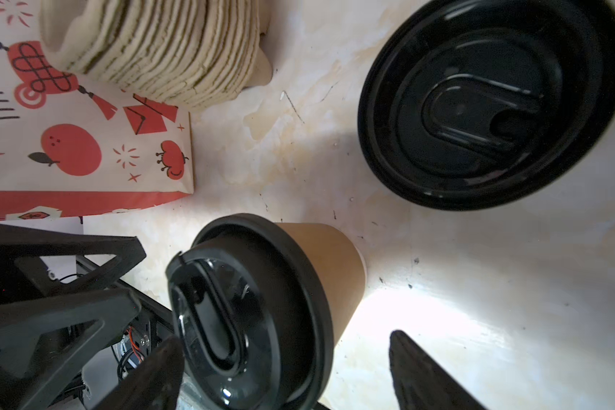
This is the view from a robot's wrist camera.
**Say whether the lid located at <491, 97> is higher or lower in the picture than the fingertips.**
higher

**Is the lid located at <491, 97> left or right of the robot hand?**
right

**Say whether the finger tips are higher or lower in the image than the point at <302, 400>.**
higher

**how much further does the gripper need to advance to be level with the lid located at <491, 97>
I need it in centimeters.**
around 5.9 cm

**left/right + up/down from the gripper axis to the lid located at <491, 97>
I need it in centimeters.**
right: 9.3 cm, up: 8.1 cm

